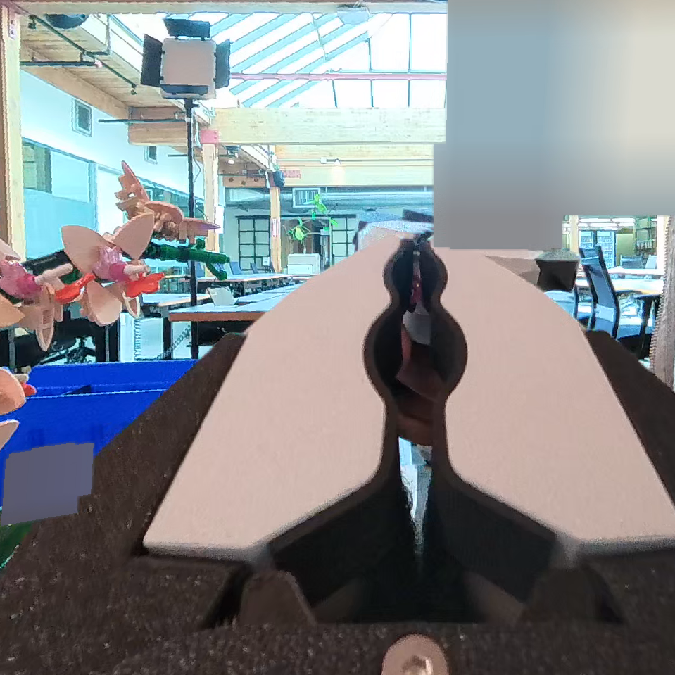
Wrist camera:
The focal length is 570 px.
[request] Taking the surface at (461,541) as the reference, how far behind it is the surface at (125,379) in depth, in metres? Leave out the unit.
[reply] 0.642
[request] Distance from camera to the surface at (10,122) minus distance to the surface at (447,489): what is it, in metres? Leave out the unit.
[reply] 4.465
[request] How far is the surface at (337,13) from me, looking through this camera, in metres? Leave out the unit.
[reply] 4.195
[request] Which has the lower depth value, the surface at (335,494) or the surface at (601,267)?
[reply] surface at (335,494)
